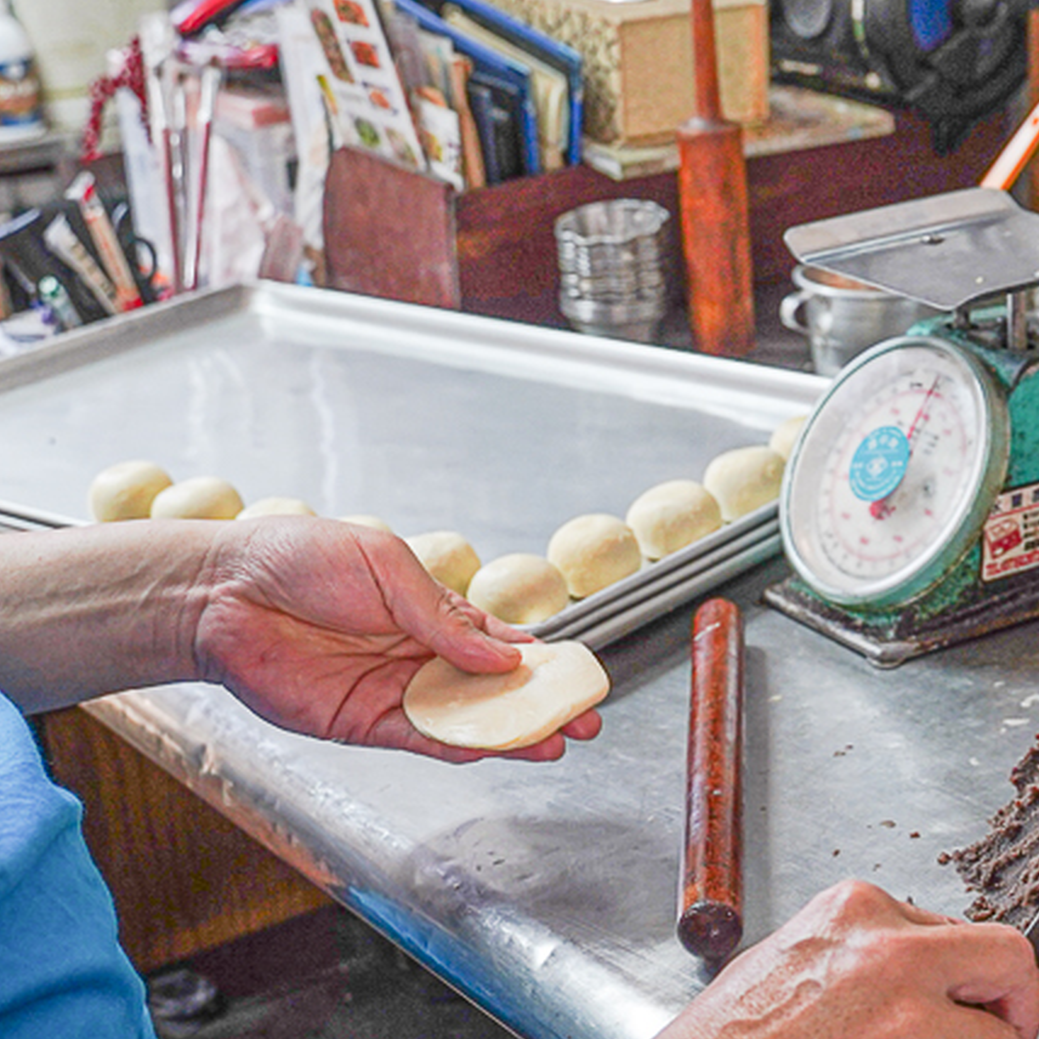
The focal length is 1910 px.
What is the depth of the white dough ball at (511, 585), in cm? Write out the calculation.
Opposite edges: (466, 595), (569, 595)
Actual size ≈ 8.4 cm
Size in pixels = 569 - 466 = 103 px
Depth = focal length * actual size / size in pixels = 1910 * 8.4 / 103 = 155.8 cm
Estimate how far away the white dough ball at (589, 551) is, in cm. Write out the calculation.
Opposite edges: (558, 569), (633, 531)
Actual size ≈ 7.1 cm
Size in pixels = sqrt((633 - 558)^2 + (569 - 531)^2) = 84 px
Depth = focal length * actual size / size in pixels = 1910 * 7.1 / 84 = 161.4 cm
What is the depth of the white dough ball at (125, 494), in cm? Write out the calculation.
Opposite edges: (90, 485), (170, 484)
Actual size ≈ 7.6 cm
Size in pixels = sqrt((170 - 90)^2 + (485 - 484)^2) = 80 px
Depth = focal length * actual size / size in pixels = 1910 * 7.6 / 80 = 181.4 cm
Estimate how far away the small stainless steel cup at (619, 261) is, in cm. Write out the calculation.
Opposite edges: (620, 198), (620, 338)
Actual size ≈ 16.2 cm
Size in pixels = 338 - 198 = 140 px
Depth = focal length * actual size / size in pixels = 1910 * 16.2 / 140 = 221.0 cm
